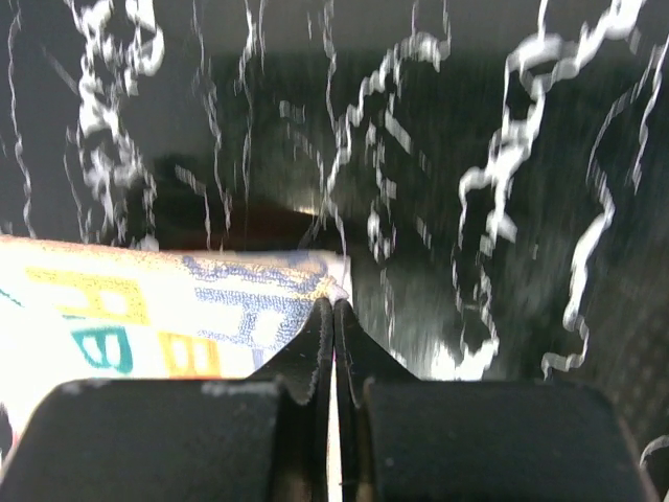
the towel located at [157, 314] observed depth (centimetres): 15.6
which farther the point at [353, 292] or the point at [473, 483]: point at [353, 292]
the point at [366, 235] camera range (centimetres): 20.0
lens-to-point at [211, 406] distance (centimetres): 3.3
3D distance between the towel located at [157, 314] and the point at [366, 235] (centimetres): 9.9
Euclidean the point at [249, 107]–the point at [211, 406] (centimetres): 19.4
